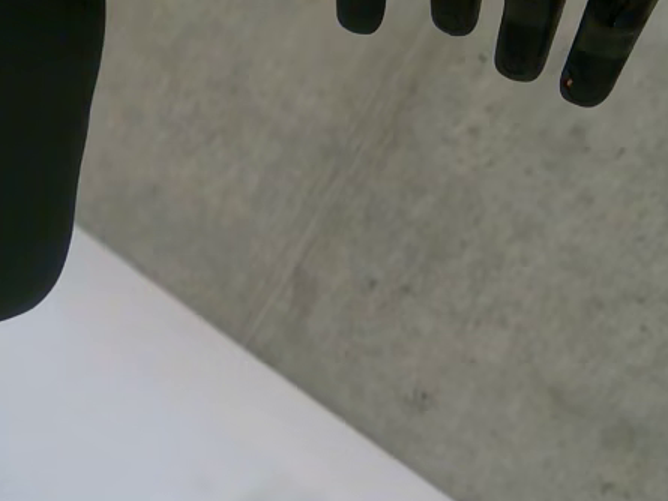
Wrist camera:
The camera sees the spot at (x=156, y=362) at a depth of 58cm.
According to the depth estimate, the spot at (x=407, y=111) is 66cm from the camera.
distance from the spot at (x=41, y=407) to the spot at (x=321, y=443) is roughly 28cm
